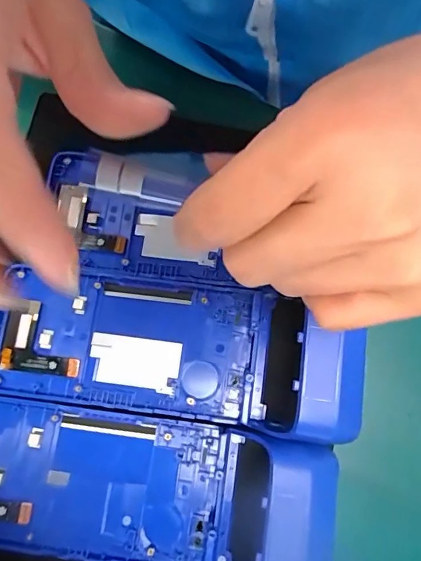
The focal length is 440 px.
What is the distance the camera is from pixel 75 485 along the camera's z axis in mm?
270

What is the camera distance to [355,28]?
0.201 m

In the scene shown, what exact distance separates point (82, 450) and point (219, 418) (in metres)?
0.085

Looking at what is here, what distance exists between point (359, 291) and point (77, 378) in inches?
7.92

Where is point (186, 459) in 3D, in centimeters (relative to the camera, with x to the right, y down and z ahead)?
(-1.3, 10.5, 26.6)

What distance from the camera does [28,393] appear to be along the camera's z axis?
0.281 meters

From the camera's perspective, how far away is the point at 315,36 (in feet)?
0.682

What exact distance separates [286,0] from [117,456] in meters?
0.260

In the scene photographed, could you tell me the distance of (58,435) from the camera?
276 mm

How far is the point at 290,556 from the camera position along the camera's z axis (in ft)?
0.692

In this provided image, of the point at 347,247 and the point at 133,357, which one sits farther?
the point at 133,357

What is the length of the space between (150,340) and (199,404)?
50 millimetres

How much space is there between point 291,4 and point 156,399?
0.733 ft

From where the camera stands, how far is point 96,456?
0.897 feet

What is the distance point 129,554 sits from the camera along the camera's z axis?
0.843 feet

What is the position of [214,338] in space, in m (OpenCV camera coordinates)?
(0.003, 0.036, 0.279)

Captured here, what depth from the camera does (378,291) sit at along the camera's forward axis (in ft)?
0.429

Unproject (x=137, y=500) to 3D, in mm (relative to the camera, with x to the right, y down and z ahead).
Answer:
(-42, 128, 265)

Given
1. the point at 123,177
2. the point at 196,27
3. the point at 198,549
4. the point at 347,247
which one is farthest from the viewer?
the point at 198,549

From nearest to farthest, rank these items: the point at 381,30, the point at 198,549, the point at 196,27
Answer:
1. the point at 381,30
2. the point at 196,27
3. the point at 198,549

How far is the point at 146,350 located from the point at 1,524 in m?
0.124

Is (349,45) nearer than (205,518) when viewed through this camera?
Yes
